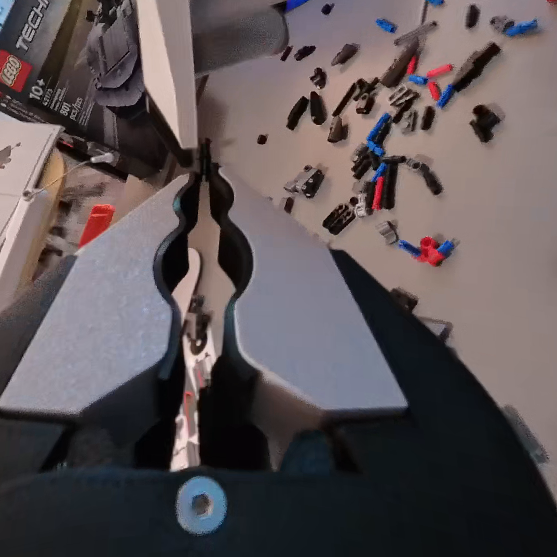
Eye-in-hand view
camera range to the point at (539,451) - 8.4 inches.
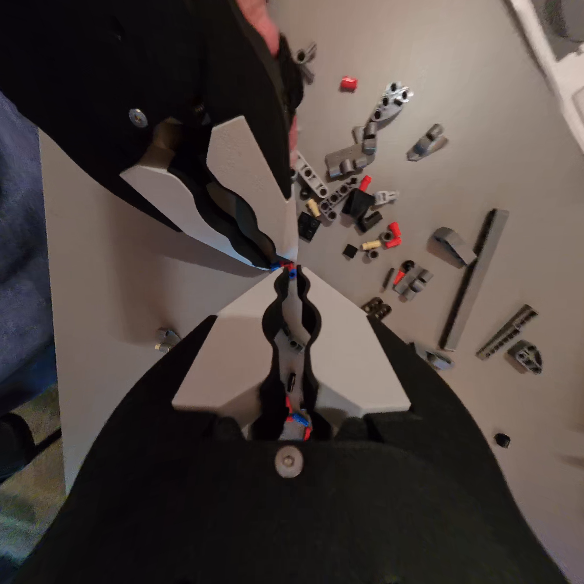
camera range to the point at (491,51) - 5.7 inches.
